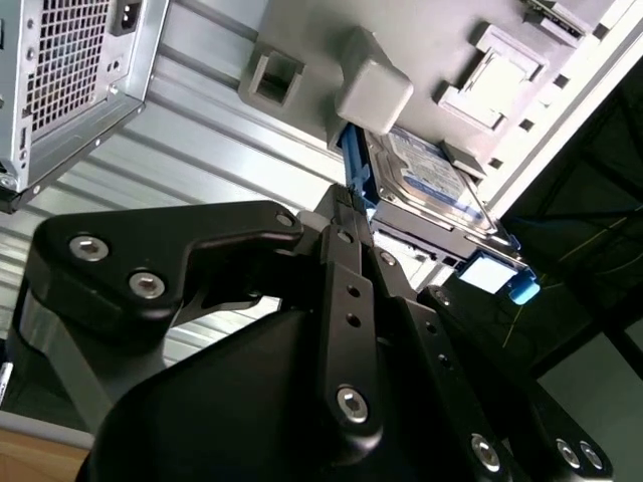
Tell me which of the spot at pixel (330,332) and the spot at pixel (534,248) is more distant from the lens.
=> The spot at pixel (534,248)
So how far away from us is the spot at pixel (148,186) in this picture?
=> Around 37.2 cm
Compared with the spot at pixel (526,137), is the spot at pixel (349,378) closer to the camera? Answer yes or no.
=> Yes
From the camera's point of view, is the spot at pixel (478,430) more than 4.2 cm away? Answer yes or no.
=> Yes
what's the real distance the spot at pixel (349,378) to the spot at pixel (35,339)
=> Around 6.0 cm
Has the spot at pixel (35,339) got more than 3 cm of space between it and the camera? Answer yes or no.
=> Yes
